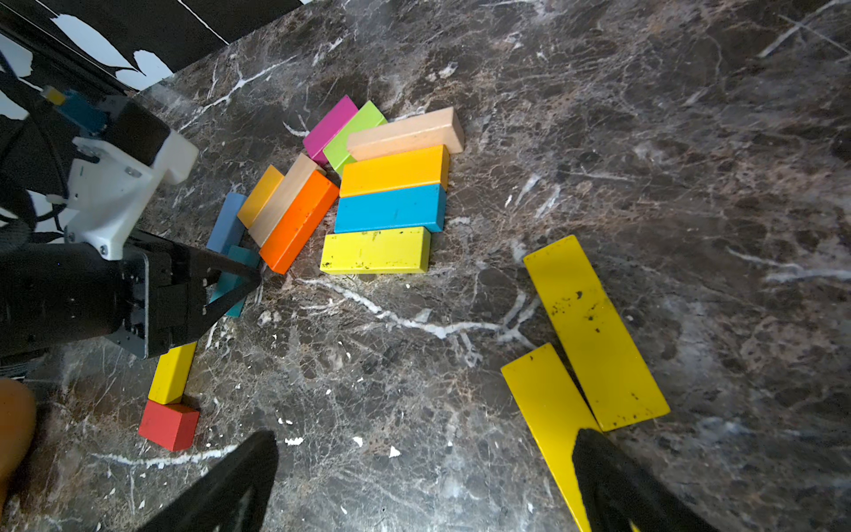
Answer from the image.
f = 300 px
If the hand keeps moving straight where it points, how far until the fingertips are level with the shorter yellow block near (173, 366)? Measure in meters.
0.153 meters
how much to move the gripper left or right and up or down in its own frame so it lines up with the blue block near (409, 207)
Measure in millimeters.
left 10 millimeters / up 30 millimeters
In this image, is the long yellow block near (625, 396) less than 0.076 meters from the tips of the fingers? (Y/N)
N
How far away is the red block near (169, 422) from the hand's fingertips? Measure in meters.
0.290 meters
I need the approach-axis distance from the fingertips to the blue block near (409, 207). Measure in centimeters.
15.2 centimeters
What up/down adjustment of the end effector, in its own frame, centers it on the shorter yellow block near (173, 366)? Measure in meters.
down 0.114 meters
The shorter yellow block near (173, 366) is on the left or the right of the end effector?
left
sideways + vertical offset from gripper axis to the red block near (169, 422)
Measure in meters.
left 0.225 meters / down 0.141 meters
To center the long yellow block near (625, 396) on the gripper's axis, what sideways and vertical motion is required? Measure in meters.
right 0.095 meters / down 0.023 meters
